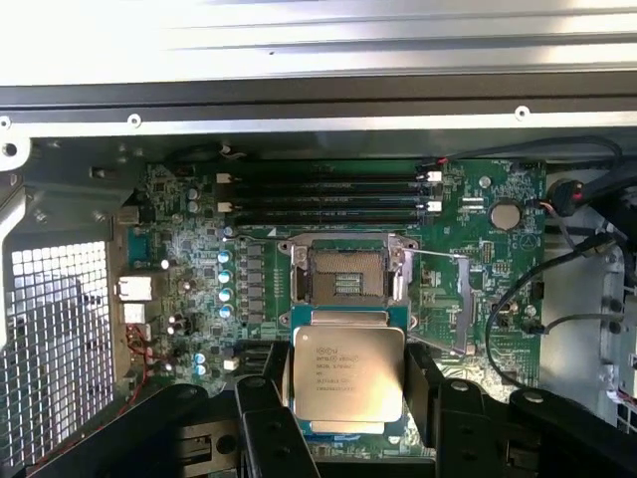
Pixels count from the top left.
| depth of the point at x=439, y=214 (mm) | 288 |
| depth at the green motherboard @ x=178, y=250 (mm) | 303 |
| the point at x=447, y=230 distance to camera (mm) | 291 |
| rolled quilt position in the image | Not in frame. |
